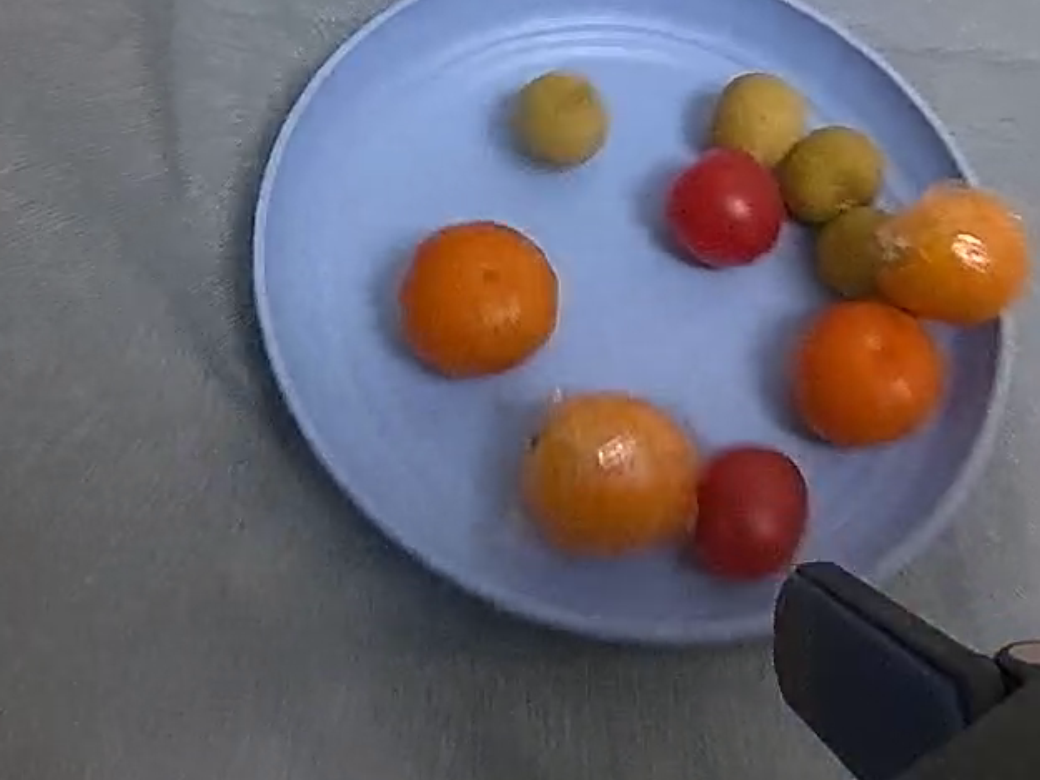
<question>Suppose a detector swapped the horizontal pixel positions of the orange fruit at x=475, y=298 and the red tomato at x=724, y=208, with x growing rightward. Would the x-value it gives the orange fruit at x=475, y=298 be too small or too large?
(A) too large (B) too small</question>
<answer>A</answer>
<question>Suppose the orange fruit at x=475, y=298 stays put and the red tomato at x=724, y=208 gets nudged away from it. Seen from the camera, does the red tomato at x=724, y=208 slide left or right?
(A) left (B) right</question>
<answer>B</answer>
